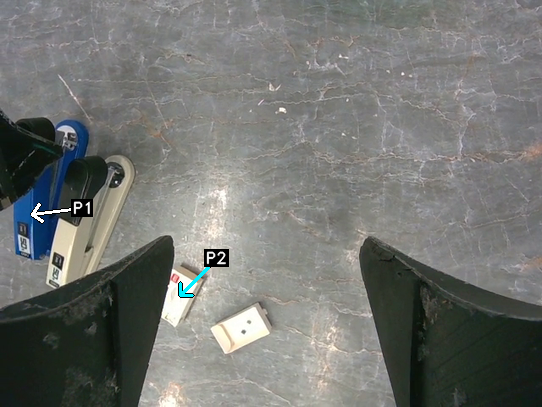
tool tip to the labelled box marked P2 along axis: 2.4 inches
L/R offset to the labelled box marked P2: 3.4 inches left
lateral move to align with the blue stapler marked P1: 9.0 inches left
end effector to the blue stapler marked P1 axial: 4.6 inches
